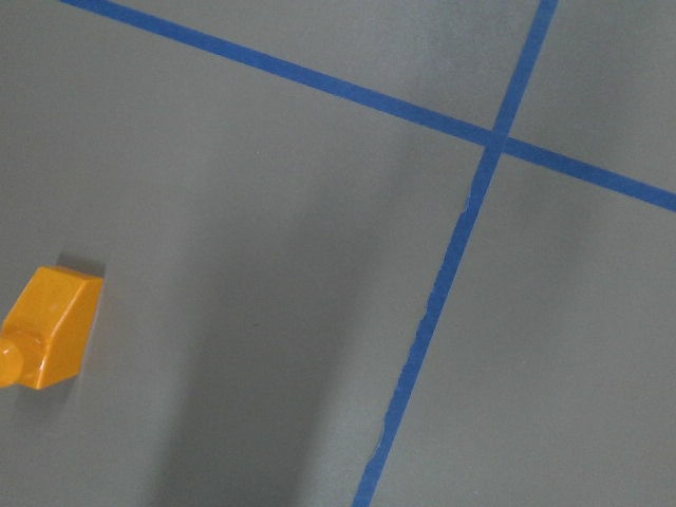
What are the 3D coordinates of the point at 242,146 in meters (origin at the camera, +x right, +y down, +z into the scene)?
(-0.059, -0.065, 0.299)

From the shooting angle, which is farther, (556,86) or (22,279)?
(22,279)

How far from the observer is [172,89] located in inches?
11.87

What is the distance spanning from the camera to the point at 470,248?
11.46 inches

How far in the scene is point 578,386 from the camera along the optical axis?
0.943 feet

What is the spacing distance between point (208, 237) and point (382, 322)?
0.119 meters

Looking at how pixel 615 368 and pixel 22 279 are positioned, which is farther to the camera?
pixel 22 279

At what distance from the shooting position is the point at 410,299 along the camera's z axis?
293mm

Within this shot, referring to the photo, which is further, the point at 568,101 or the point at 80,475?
the point at 80,475

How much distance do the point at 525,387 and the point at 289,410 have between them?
142mm

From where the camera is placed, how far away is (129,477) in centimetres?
30.5

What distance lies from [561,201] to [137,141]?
0.259m

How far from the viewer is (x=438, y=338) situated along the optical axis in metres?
0.293

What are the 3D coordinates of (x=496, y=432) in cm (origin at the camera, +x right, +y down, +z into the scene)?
(9.4, 10.8, 29.1)

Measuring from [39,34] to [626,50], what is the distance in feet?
1.176

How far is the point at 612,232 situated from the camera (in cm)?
28.6

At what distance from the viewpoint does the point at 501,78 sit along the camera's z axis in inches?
11.38

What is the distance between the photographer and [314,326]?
297 millimetres

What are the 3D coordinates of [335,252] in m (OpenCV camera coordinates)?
(-0.002, 0.001, 0.296)

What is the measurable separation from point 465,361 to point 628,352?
0.095 meters

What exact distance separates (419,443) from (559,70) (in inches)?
9.30
